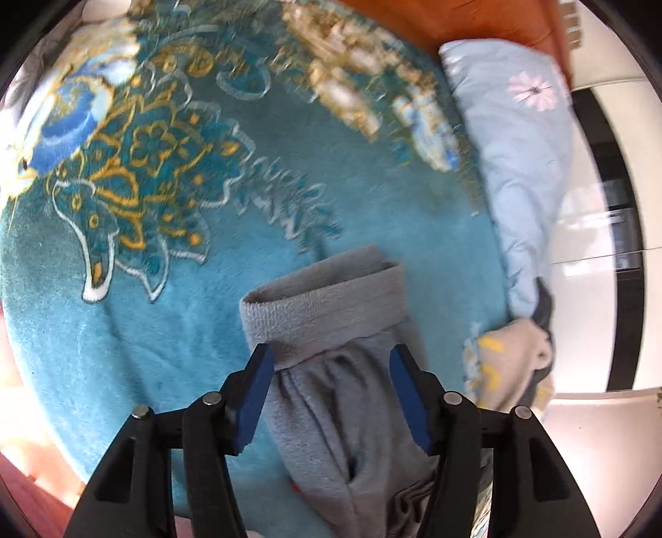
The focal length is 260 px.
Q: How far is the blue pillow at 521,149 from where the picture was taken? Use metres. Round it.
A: 0.41
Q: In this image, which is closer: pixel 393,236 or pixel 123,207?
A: pixel 123,207
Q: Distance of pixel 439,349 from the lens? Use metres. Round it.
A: 0.29
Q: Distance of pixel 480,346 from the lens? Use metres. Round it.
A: 0.37
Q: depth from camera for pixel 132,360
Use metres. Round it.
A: 0.11
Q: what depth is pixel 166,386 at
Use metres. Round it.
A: 0.12
